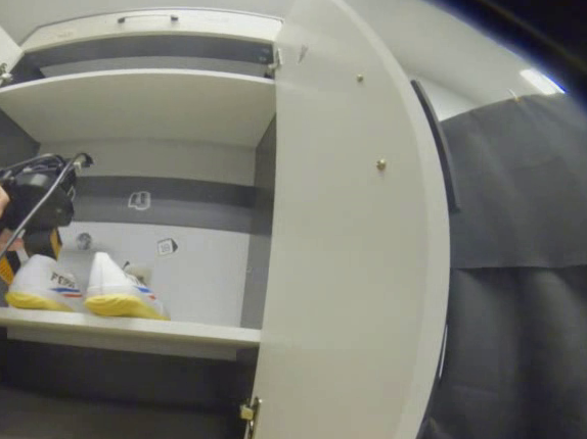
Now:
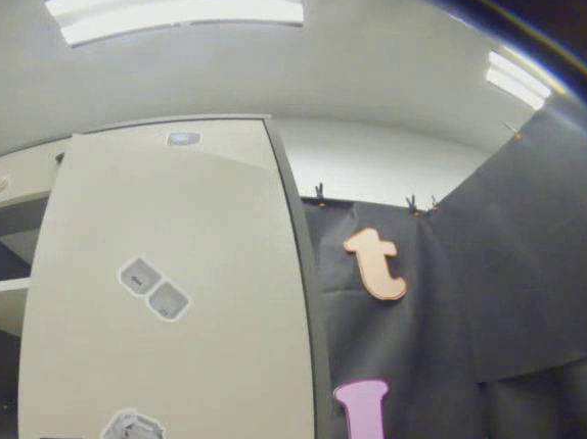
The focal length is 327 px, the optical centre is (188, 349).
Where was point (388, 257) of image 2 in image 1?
hidden
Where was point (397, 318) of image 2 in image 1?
hidden
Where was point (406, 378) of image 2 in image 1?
hidden
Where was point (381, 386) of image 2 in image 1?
hidden
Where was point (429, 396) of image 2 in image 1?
hidden
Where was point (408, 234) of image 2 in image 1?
hidden
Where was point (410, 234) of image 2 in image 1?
hidden
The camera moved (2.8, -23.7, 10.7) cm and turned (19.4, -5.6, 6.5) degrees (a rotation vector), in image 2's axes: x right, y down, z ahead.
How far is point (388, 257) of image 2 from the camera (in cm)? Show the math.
Same point in image 1: hidden, so can't triangulate
Depth by eye ≈ 83.4 cm
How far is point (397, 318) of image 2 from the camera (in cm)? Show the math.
Same point in image 1: hidden, so can't triangulate
Depth by eye ≈ 78.0 cm
